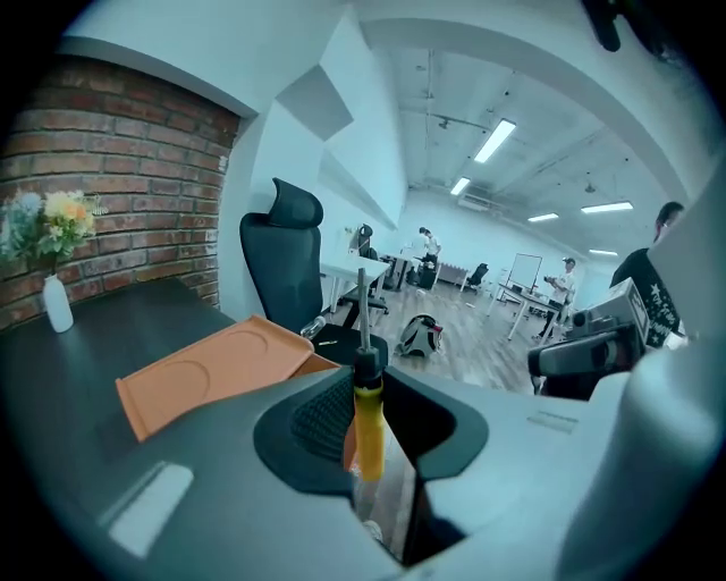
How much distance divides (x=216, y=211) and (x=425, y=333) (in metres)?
1.695

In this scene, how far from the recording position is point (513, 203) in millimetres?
3813

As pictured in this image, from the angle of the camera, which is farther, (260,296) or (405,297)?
(405,297)

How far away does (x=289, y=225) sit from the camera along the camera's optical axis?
0.624 meters

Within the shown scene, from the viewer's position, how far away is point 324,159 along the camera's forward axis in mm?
949

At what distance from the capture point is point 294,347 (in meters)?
0.242

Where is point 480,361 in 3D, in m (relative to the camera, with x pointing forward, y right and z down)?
(1.716, 1.360, 0.871)

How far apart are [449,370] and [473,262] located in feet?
13.981

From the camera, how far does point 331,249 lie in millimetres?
1577

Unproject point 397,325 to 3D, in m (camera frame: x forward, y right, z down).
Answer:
(2.190, 0.421, 0.487)

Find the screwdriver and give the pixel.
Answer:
(369, 426)

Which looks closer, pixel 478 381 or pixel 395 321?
pixel 478 381

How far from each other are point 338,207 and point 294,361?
1575 mm

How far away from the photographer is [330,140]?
825mm

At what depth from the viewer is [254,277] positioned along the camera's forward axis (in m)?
0.468

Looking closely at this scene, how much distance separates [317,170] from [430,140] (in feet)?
10.386

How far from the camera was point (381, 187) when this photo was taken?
2.137 meters
